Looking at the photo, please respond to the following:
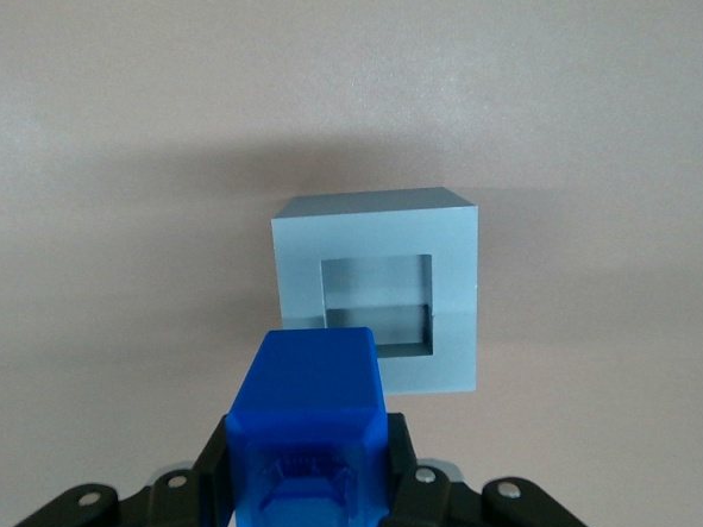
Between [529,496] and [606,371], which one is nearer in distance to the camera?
[529,496]

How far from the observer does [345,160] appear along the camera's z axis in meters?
0.274

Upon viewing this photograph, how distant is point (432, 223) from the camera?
206mm

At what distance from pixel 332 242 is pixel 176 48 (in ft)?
0.505

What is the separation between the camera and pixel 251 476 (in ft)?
0.420

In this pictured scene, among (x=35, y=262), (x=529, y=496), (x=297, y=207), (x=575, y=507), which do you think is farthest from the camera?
(x=575, y=507)

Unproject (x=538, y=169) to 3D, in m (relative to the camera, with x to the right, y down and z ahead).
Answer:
(0.111, -0.056, 0.275)

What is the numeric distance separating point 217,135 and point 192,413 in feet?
0.624

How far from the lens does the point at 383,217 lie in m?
0.205

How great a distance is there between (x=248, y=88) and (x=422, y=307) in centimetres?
16.0

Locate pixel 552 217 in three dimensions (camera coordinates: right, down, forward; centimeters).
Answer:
(12.3, -2.8, 28.2)

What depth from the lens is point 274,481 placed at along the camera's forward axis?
124 mm

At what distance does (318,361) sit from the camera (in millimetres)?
167

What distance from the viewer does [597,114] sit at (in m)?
0.267

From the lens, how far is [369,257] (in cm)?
21.7

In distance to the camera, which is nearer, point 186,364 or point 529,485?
point 529,485

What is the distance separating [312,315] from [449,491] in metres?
0.128

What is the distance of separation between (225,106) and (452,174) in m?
0.140

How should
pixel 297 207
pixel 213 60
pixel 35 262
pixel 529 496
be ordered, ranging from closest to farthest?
pixel 529 496, pixel 297 207, pixel 213 60, pixel 35 262

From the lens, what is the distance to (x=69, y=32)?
257 millimetres

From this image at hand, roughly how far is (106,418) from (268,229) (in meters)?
0.183

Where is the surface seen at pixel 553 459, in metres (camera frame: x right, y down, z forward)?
(0.144, 0.140, 0.325)

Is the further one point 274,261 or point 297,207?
point 274,261
